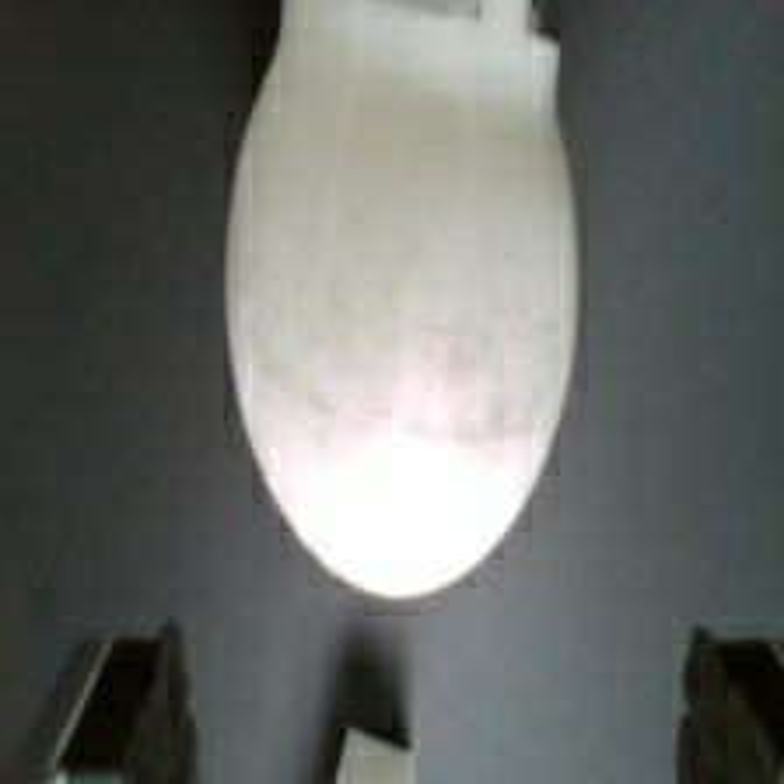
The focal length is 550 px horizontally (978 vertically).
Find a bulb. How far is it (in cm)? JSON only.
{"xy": [400, 271], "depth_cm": 7.0}
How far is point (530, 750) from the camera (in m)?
0.173
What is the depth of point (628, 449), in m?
0.146
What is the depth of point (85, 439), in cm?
13.9
